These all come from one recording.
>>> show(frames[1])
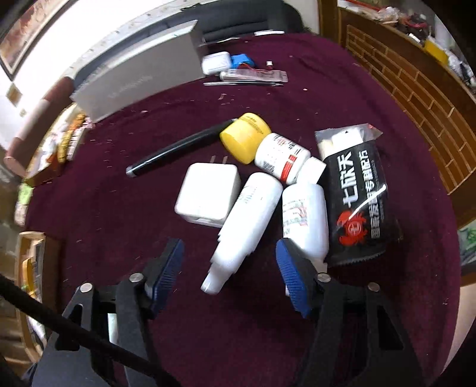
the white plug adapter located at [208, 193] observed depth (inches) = 6
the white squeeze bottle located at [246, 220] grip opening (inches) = 1
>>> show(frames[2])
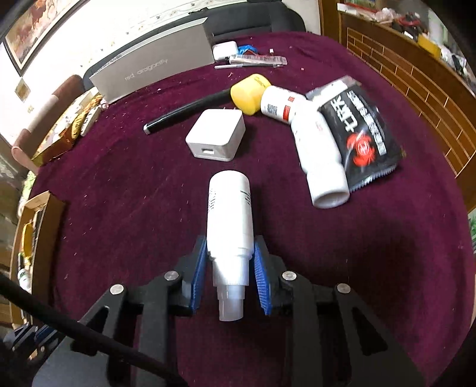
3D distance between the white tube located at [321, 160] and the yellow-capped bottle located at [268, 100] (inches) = 3
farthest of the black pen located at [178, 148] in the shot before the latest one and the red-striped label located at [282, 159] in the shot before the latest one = black pen
